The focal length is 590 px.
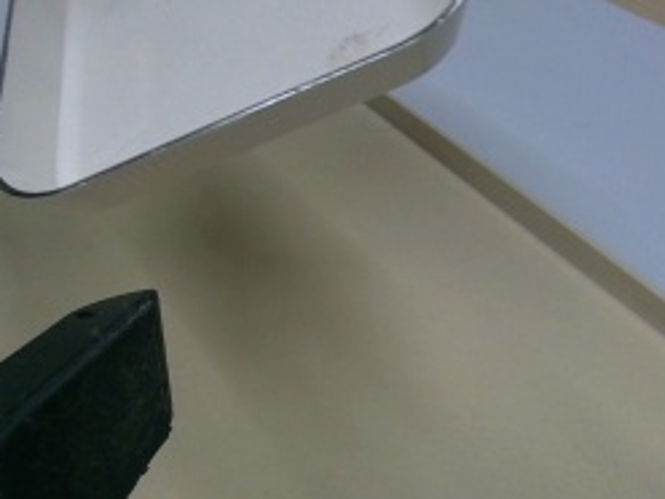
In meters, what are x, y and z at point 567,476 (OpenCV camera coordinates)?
(0.080, 0.078, 0.188)

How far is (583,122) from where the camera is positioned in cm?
32.5

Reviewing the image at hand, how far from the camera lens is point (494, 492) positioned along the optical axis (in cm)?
18.7

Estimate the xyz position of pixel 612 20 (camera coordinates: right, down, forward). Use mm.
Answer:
(200, -164, 401)

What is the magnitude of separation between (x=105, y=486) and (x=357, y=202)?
0.223 metres

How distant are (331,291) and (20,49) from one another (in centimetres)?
14.4

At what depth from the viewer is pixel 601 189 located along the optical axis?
286mm

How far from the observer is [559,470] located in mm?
190

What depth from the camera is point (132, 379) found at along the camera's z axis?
8.2 cm

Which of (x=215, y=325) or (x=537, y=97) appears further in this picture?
(x=537, y=97)

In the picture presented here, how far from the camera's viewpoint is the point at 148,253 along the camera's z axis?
274 mm

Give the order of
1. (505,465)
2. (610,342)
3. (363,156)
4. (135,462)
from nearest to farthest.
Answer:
(135,462), (505,465), (610,342), (363,156)

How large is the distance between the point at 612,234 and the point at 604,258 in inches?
1.31

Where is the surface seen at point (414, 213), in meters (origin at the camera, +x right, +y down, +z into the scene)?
(0.040, -0.017, 0.280)

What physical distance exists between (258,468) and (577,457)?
0.363 ft

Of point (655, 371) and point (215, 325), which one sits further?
point (215, 325)

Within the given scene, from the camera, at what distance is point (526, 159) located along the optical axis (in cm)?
30.5

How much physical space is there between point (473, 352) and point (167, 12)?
0.588 ft

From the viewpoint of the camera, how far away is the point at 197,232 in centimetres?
28.1

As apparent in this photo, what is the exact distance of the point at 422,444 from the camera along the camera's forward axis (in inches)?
7.91

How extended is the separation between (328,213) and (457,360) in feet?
0.327

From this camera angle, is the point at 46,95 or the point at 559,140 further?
the point at 559,140

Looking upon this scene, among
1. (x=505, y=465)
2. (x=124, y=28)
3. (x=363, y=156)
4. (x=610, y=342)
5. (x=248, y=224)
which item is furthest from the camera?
(x=363, y=156)
